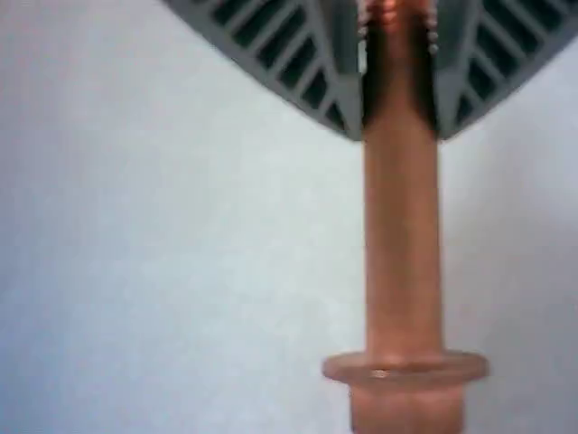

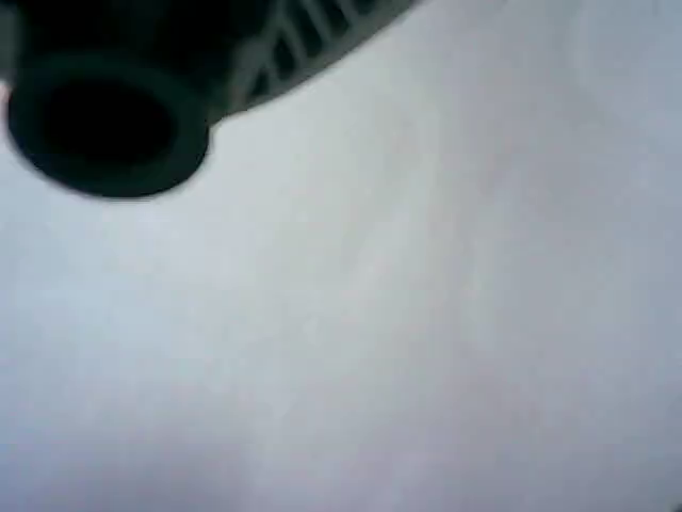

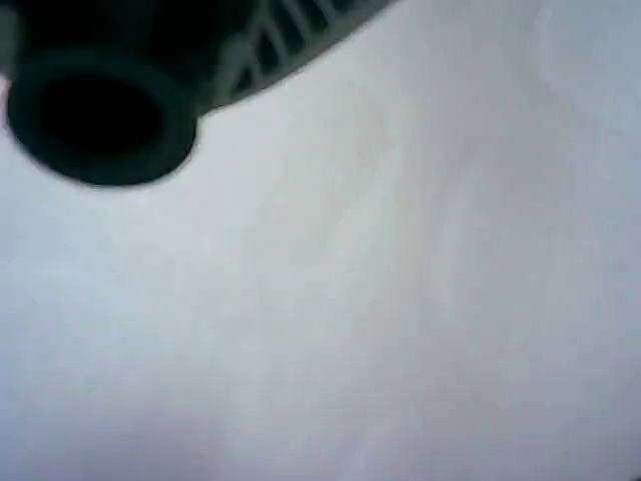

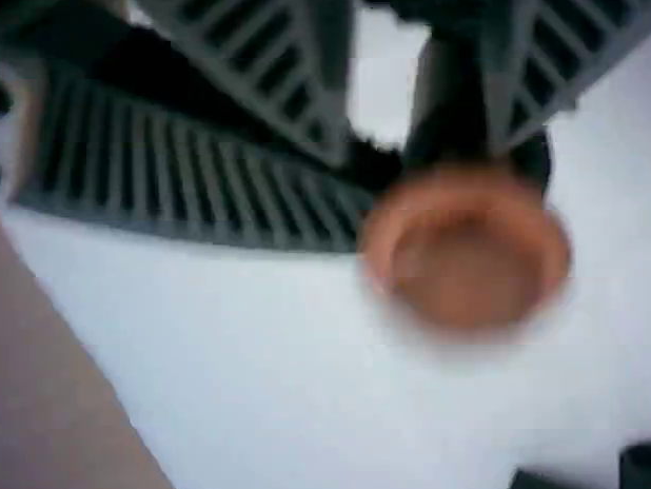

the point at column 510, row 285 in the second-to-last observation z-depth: 209 mm
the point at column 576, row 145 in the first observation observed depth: 131 mm
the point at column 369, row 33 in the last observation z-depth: 363 mm
